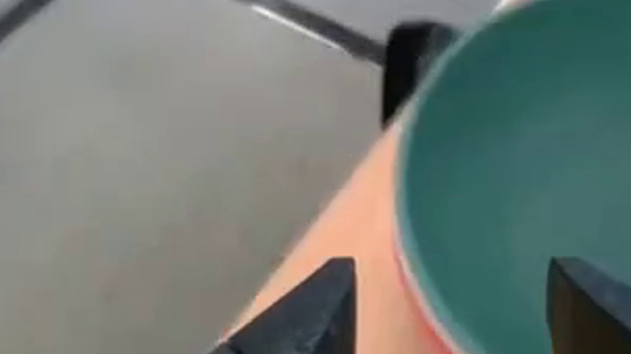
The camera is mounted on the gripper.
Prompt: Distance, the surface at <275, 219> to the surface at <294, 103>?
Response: 31 centimetres

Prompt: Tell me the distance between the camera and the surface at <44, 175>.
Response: 152 centimetres

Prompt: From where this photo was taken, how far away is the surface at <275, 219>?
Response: 141 centimetres

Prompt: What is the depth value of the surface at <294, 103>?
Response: 159 centimetres

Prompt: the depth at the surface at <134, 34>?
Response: 175 centimetres

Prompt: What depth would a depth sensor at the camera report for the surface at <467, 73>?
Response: 22 centimetres

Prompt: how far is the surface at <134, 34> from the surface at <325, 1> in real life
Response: 49 centimetres

